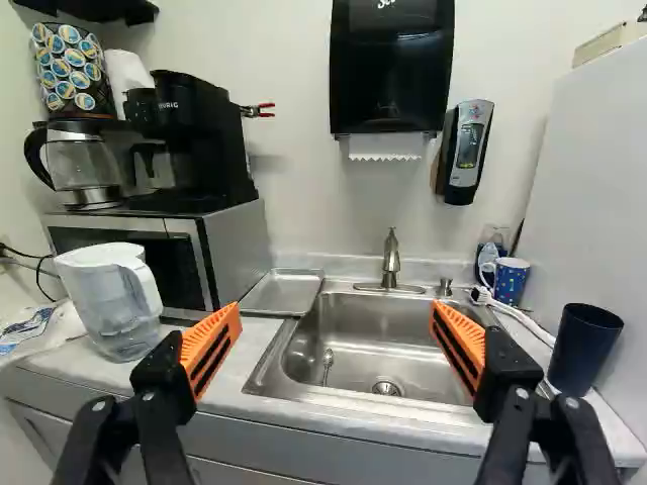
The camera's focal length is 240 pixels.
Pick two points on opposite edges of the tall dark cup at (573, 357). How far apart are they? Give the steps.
Real size ~ 17.5 cm
Edge pixels: (558, 388), (598, 308)
Size in pixels = sqrt((598 - 558)**2 + (388 - 308)**2) = 89 px
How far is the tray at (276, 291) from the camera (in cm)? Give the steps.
Real size ~ 22.8 cm
Edge pixels: (250, 290), (316, 294)
Size in pixels = sqrt((316 - 250)**2 + (294 - 290)**2) = 66 px
Distance = focal length * real size / size in pixels = 240 * 22.8 / 66 = 82.9 cm
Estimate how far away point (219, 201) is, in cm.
66.7
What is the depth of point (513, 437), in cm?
8.7
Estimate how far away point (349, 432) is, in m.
0.44
